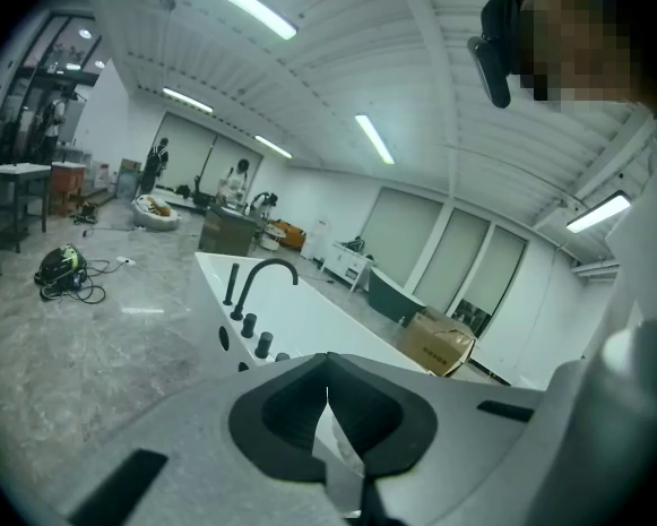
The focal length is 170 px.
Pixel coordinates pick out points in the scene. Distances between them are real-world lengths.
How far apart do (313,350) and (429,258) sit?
3113 mm

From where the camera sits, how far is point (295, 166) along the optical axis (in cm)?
551.4

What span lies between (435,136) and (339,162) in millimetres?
2893

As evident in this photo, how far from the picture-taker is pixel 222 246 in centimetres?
188.0

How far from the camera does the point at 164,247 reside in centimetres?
176.1

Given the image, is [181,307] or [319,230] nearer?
[181,307]

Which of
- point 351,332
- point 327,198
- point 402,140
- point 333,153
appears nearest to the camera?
point 351,332

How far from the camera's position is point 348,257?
3.60 metres

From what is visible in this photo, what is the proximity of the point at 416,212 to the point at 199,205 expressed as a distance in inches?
229.26

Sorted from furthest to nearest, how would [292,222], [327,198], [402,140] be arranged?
[292,222]
[327,198]
[402,140]

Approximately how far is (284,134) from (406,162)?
3.04 meters

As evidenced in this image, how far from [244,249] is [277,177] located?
192.75 inches

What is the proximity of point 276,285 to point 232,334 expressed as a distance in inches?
33.21

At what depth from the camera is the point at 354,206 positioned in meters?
4.21

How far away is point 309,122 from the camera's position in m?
2.92

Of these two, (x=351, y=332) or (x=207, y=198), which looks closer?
(x=351, y=332)

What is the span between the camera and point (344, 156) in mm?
3925

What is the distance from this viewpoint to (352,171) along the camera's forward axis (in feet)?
13.78

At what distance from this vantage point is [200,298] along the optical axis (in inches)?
31.13

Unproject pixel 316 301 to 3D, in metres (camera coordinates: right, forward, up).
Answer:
(-0.087, 1.189, -0.273)

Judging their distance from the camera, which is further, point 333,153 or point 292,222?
point 292,222

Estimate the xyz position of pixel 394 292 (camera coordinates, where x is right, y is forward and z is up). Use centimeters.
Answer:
(111.9, 279.9, -49.4)

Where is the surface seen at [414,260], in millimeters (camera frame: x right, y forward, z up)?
(1813, 3425, 58)
